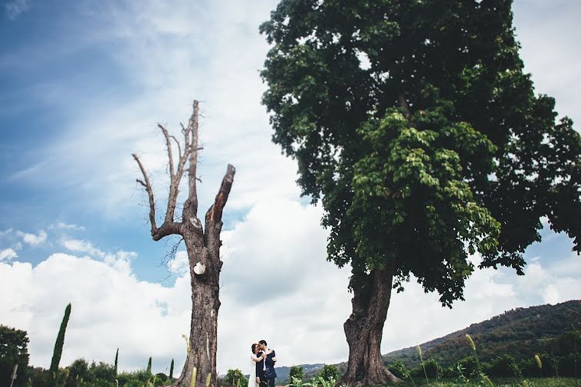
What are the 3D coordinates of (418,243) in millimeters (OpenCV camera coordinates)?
(5416, 2136, 14840)

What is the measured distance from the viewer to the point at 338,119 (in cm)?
1637

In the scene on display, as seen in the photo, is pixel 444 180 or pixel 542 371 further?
pixel 542 371

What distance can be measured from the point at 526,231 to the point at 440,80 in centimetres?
725

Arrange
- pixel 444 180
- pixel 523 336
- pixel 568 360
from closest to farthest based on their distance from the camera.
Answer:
pixel 444 180 < pixel 568 360 < pixel 523 336

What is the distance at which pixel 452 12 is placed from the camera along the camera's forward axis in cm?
1404

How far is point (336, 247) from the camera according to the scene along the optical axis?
15.3 metres

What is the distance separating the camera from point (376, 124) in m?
13.6

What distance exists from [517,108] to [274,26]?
1110 cm

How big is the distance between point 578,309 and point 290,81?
1217 centimetres

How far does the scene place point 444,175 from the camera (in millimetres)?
11630

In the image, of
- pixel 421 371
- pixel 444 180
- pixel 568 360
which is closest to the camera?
pixel 444 180

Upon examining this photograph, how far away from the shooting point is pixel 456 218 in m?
11.4

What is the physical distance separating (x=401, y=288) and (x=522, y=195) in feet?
21.5

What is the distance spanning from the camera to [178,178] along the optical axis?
13.8 metres

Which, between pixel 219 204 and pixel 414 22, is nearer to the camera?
pixel 219 204

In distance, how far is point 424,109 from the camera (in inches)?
573

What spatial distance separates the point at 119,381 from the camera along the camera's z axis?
1362 cm

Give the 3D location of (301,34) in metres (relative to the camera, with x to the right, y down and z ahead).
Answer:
(0.49, -7.29, 16.36)

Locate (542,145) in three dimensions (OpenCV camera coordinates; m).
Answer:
(10.18, -1.94, 14.39)

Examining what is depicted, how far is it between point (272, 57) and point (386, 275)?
419 inches

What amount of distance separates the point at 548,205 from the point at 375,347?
9.07 metres

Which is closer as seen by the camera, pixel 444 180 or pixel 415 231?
pixel 444 180
